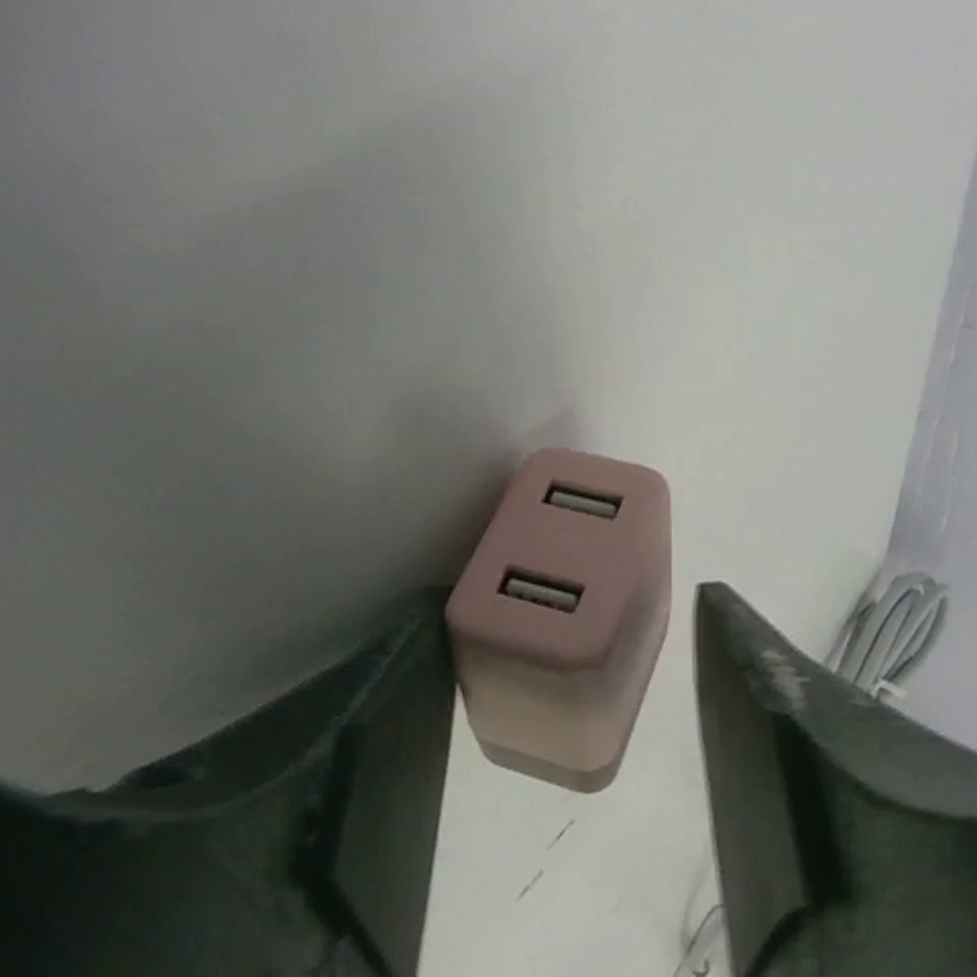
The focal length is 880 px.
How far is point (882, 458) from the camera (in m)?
0.35
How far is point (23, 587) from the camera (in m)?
0.09
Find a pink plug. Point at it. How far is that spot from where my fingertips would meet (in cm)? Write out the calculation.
Where the fingertips would meet: at (571, 602), depth ≈ 14.9 cm
Pink plug: at (560, 601), depth ≈ 13.2 cm
Forward = object depth − fingertip depth = 13.2 − 14.9 = -1.7 cm
Right of the fingertips ≈ -0.1 cm
Down from the fingertips ≈ -0.2 cm
Straight-line distance = √(forward² + right² + down²) = √((-1.7)² + (-0.1)² + (-0.2)²) = 1.7 cm
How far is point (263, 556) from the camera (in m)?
0.12
